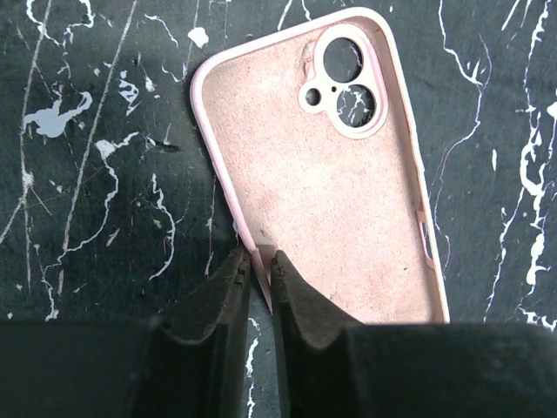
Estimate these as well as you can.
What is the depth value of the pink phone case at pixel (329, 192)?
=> approx. 15 centimetres
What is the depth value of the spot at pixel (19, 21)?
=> approx. 11 centimetres
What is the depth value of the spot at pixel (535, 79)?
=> approx. 18 centimetres
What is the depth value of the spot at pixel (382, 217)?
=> approx. 17 centimetres
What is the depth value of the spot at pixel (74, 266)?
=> approx. 13 centimetres
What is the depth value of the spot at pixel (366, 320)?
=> approx. 18 centimetres
